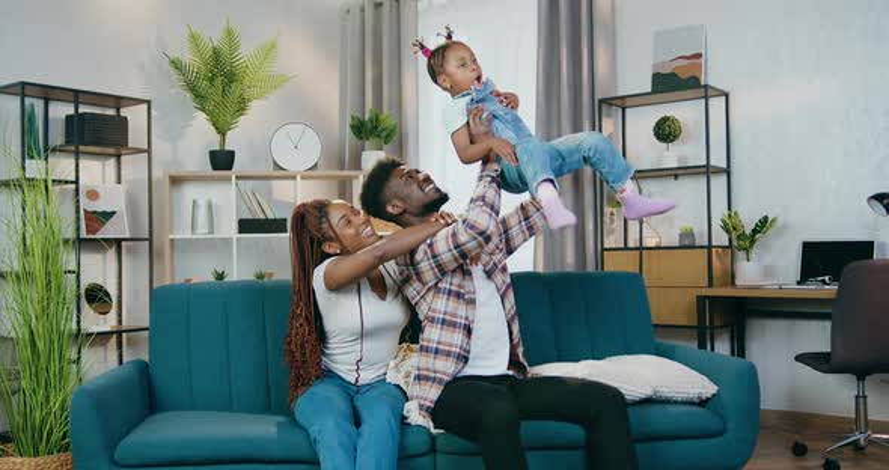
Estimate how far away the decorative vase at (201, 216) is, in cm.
511.3
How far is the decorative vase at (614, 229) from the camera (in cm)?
485.5
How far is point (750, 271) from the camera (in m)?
4.355
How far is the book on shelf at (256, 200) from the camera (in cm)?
522.7
